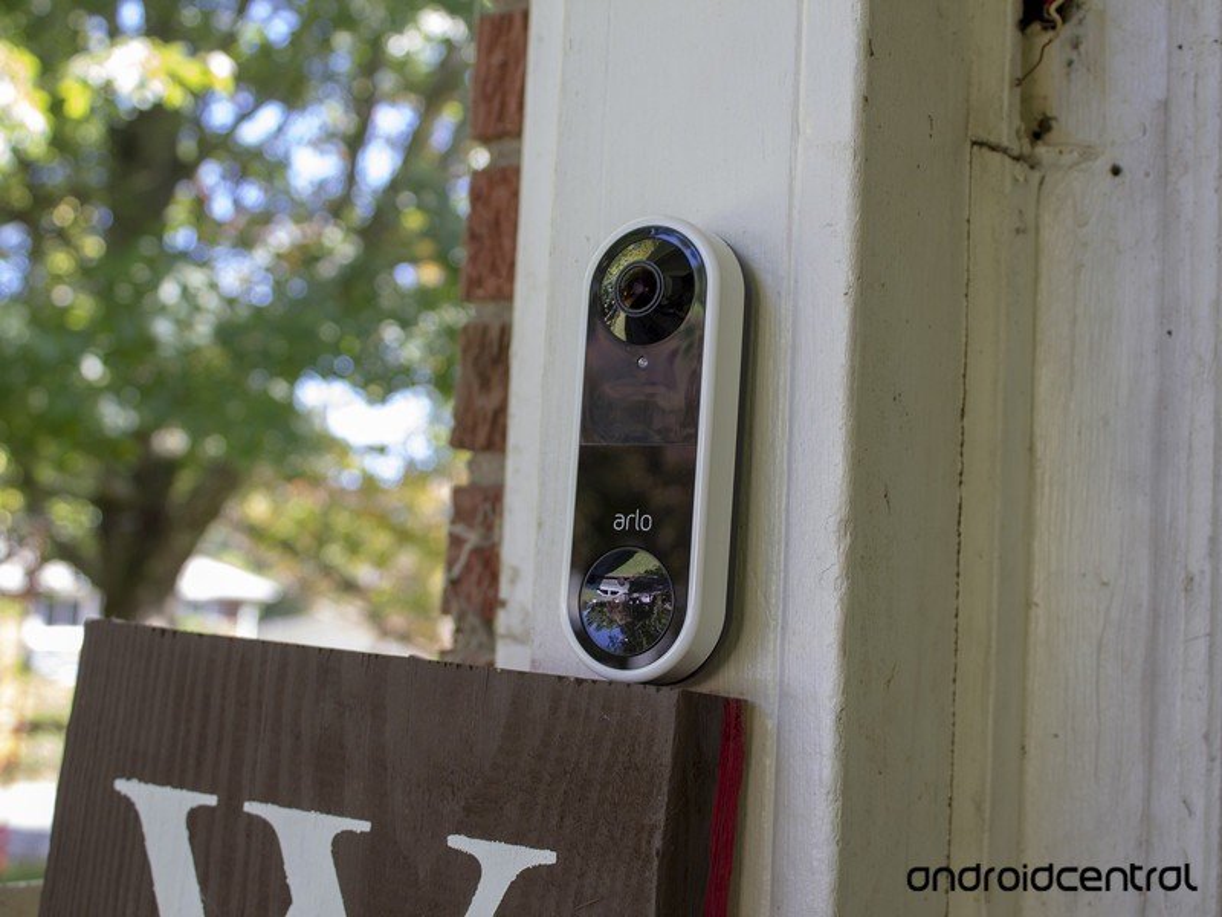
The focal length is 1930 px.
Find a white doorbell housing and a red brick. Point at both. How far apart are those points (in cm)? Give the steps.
White doorbell housing: pixel (656, 451), depth: about 55.3 cm
Red brick: pixel (474, 554), depth: about 71.2 cm
Gap across the image: about 7.4 cm
Depth gap = 71.2 - 55.3 = 15.9 cm
Total distance = sqrt(gap across the image^2 + depth gap^2) = sqrt(7.4^2 + 15.9^2) = 17.5 cm
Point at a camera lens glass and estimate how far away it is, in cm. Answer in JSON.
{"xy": [648, 285], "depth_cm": 56.0}
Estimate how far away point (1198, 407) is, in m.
0.566
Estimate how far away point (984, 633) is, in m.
0.582
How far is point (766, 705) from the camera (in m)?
0.542
